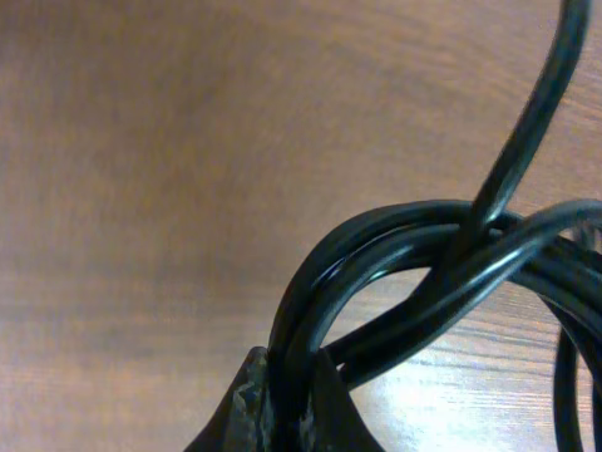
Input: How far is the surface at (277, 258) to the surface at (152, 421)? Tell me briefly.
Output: They're about 10.2 centimetres apart.
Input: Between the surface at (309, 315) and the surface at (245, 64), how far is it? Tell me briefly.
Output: Just about 15.1 centimetres.
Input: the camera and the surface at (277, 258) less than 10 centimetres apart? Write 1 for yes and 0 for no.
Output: 0
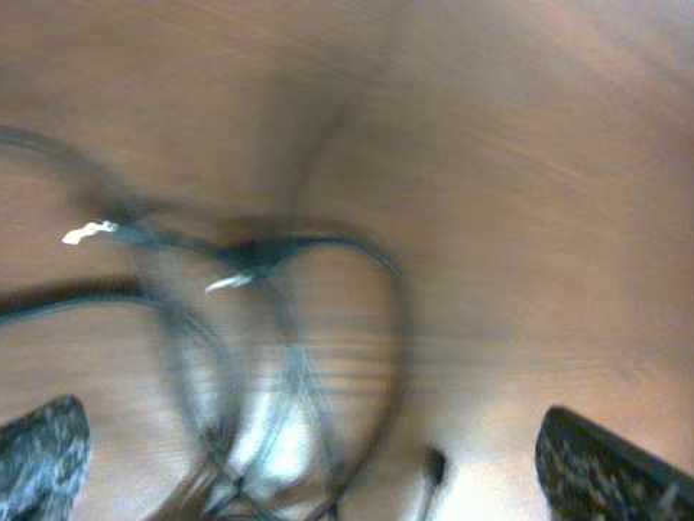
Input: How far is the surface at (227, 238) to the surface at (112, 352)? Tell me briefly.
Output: They're about 7.4 centimetres apart.
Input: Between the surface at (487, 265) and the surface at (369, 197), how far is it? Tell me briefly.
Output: Just about 12.5 centimetres.
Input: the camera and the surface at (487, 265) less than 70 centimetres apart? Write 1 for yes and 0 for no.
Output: 1
